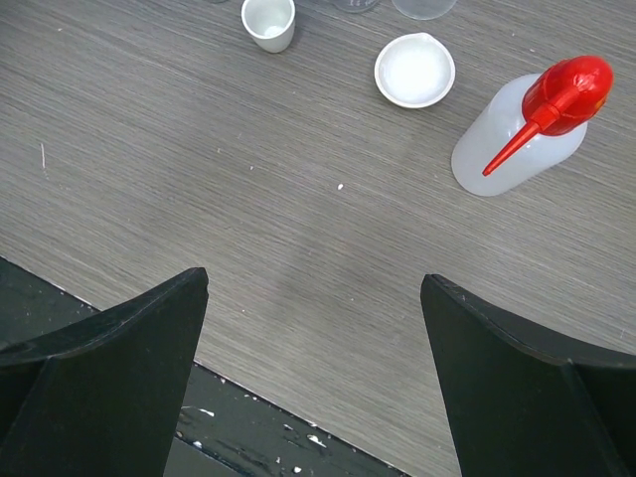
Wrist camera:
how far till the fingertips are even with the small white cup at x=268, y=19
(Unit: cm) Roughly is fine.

28 cm.

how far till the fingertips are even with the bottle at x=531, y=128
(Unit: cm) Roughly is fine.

8 cm.

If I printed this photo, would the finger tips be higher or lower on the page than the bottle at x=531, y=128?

Lower.

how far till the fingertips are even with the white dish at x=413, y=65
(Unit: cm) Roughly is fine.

24 cm.

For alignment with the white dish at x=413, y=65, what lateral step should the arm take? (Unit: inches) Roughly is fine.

Right 3 in.

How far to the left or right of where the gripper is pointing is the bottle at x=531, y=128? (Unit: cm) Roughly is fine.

Right 11 cm.

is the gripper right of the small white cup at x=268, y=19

Yes.

